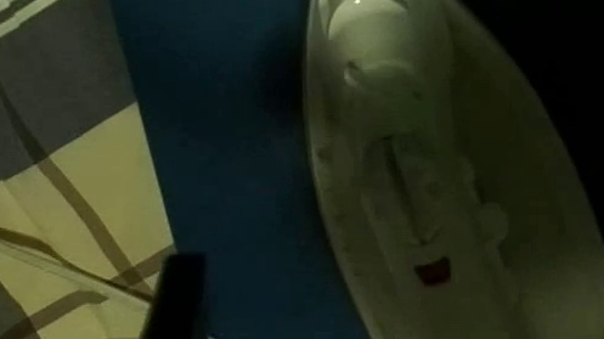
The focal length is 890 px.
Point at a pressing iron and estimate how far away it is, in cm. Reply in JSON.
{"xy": [555, 215], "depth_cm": 36.7}
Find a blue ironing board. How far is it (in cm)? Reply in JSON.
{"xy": [227, 46], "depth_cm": 41.3}
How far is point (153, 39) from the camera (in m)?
0.417
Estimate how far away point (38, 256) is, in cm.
47.7
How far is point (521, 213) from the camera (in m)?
0.365
